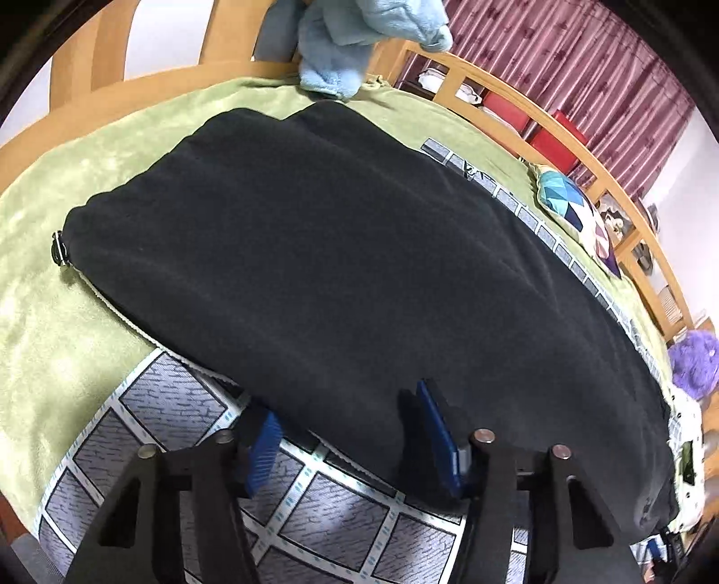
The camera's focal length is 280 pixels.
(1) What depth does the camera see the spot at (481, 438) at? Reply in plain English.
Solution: The distance from the camera to the spot at (481, 438) is 0.074 metres.
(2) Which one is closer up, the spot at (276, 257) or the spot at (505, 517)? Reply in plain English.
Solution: In the comparison between the spot at (276, 257) and the spot at (505, 517), the closer to the camera is the spot at (505, 517).
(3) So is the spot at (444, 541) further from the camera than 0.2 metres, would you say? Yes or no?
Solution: no
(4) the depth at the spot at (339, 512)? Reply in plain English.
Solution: The distance between the lens and the spot at (339, 512) is 0.093 metres.
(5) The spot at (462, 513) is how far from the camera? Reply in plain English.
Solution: The depth of the spot at (462, 513) is 0.106 metres.
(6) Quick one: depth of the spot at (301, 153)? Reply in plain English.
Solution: Looking through the camera, the spot at (301, 153) is about 0.159 metres away.
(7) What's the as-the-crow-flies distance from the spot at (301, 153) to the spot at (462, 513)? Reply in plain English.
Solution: Measured in 3D, the distance from the spot at (301, 153) to the spot at (462, 513) is 0.231 metres.
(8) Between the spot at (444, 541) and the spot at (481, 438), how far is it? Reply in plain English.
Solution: distance from the spot at (481, 438) to the spot at (444, 541) is roughly 0.075 metres
